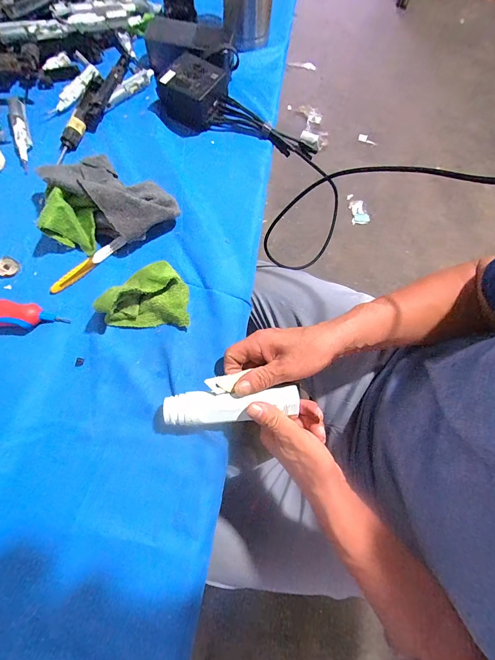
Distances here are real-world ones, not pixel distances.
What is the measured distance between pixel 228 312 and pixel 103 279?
16.6cm

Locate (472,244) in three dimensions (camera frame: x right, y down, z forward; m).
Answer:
(0.864, -0.330, 1.123)

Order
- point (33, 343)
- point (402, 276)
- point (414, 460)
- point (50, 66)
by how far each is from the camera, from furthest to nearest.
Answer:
point (402, 276), point (50, 66), point (33, 343), point (414, 460)

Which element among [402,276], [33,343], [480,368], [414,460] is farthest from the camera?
[402,276]

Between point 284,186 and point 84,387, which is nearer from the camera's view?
point 84,387

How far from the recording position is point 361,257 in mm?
1098

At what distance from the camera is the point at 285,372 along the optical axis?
0.300 metres

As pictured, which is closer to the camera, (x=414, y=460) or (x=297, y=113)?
(x=414, y=460)

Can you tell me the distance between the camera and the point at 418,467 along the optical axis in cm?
30.7

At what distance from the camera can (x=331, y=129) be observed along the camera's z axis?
1.219 m

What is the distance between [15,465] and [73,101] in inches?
20.01

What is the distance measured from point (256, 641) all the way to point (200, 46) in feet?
4.292

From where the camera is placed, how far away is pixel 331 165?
52.71 inches

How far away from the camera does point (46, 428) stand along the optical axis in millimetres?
321

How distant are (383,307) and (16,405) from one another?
0.426 meters

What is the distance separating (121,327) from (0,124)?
1.205 feet

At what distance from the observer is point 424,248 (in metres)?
1.113

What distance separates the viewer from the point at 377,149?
50.39 inches

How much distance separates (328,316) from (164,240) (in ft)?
0.888

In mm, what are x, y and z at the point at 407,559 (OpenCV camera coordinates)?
(150, 216, 275)

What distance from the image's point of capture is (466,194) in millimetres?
1151

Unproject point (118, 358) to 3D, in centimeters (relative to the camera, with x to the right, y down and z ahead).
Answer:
(-15.2, 3.4, 34.4)

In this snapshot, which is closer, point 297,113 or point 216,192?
point 216,192
